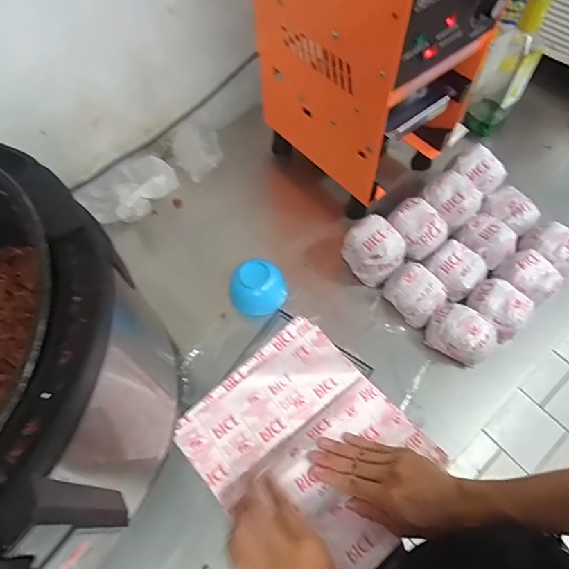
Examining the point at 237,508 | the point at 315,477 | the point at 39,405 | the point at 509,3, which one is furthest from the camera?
the point at 509,3

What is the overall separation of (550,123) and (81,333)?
0.973m

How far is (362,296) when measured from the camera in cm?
69.6

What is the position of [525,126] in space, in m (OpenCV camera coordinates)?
(0.523, -0.343, 0.907)

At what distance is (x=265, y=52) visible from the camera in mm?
610

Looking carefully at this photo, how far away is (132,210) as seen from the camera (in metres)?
0.664

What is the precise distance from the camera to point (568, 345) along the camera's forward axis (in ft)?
4.295

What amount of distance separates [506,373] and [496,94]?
0.860m

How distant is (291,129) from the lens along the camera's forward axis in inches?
27.20

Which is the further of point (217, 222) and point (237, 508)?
point (217, 222)

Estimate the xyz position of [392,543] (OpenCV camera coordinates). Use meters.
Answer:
(0.126, 0.301, 0.486)

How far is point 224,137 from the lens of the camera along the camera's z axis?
746 millimetres

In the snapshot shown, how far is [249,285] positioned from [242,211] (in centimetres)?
22.7

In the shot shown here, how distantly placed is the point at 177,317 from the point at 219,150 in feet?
1.022

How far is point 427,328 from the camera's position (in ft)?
1.963

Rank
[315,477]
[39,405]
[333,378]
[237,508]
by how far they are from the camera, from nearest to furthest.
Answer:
[39,405] < [237,508] < [315,477] < [333,378]

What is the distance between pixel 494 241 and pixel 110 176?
63.0cm

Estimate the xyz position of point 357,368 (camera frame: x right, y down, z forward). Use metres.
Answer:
(0.104, 0.119, 0.596)

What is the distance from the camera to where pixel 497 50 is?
0.723 m

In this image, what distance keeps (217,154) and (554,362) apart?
119.3cm

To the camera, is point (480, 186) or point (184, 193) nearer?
point (480, 186)

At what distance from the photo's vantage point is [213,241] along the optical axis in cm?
78.0

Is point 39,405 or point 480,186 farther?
point 480,186
